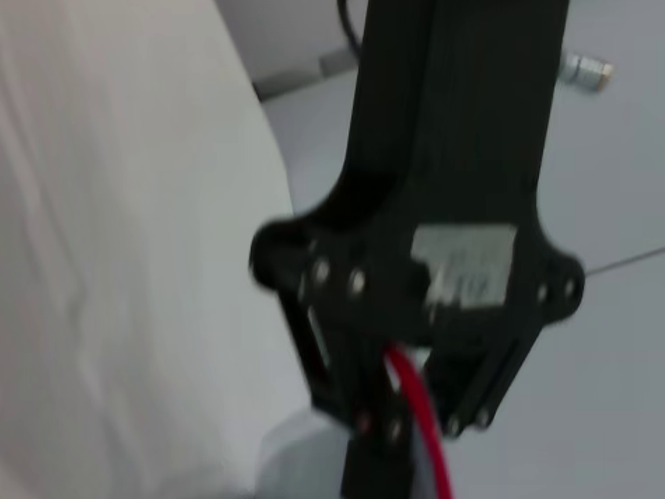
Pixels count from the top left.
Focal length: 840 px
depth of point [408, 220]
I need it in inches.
9 in.
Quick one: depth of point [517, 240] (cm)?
25 cm.
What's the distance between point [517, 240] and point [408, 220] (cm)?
4 cm.
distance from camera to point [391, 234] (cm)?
23 cm.
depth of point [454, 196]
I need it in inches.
9 in.
